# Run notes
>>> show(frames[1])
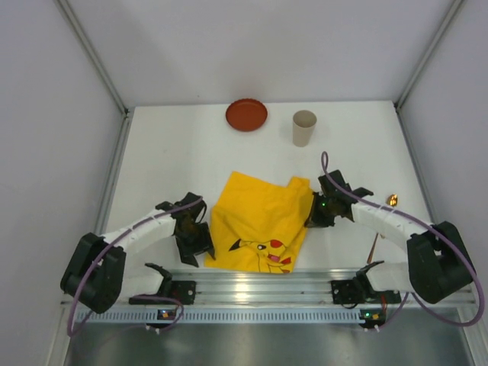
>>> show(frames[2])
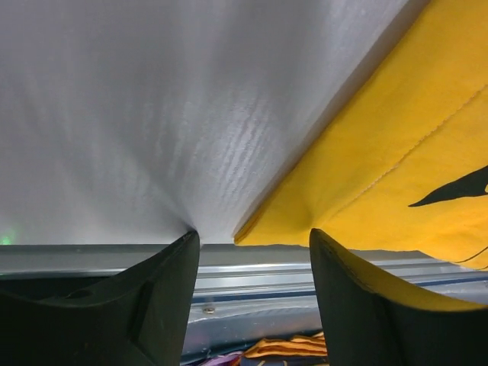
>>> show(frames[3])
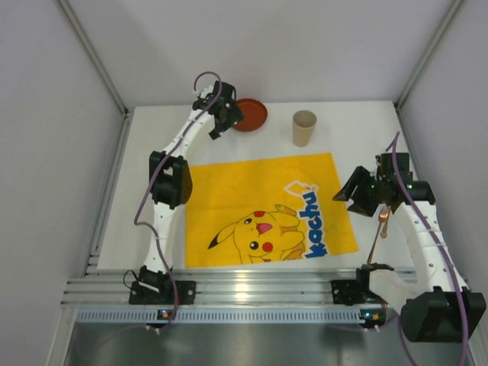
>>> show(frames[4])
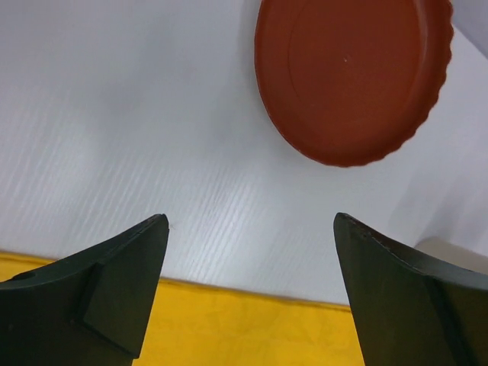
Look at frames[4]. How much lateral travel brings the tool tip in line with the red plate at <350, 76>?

8.1cm to the right to line up with the red plate at <350, 76>.

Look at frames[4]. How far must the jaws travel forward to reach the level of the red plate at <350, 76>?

It's 13.9cm.

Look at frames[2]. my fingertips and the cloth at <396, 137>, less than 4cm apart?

No.

